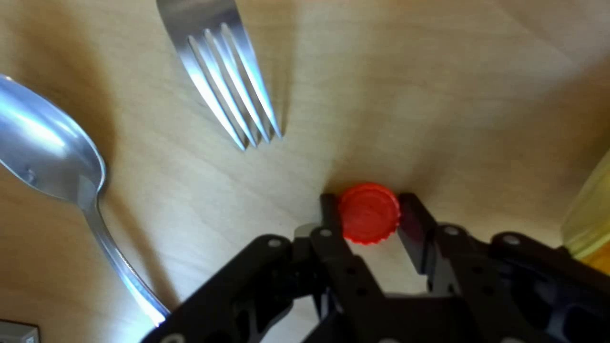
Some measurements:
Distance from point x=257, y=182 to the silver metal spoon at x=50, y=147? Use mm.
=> about 92 mm
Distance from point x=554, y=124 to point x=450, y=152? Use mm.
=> about 47 mm
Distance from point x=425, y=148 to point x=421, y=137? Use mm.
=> about 6 mm
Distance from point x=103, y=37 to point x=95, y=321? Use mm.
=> about 157 mm
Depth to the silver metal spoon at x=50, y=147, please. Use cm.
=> about 15.5 cm
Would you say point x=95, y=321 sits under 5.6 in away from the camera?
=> no
